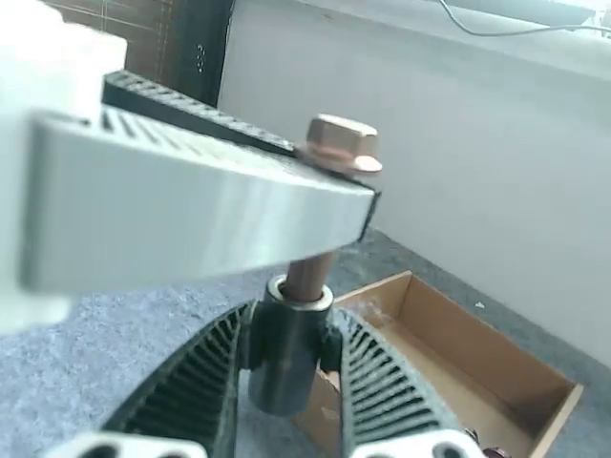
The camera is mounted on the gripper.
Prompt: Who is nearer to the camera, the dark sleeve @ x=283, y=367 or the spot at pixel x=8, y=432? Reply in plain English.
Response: The dark sleeve @ x=283, y=367 sits closer.

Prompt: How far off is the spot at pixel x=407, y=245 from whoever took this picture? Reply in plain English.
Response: 54.4 cm or so.

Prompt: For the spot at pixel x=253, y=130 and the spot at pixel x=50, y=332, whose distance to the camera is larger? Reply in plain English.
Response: Farther: the spot at pixel x=50, y=332

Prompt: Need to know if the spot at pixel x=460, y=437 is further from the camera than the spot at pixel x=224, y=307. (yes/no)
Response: no

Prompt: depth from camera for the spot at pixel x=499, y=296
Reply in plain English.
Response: Around 47.6 cm.

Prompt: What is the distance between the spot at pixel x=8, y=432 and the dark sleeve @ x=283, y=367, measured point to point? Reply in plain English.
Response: 19.7 cm or so.

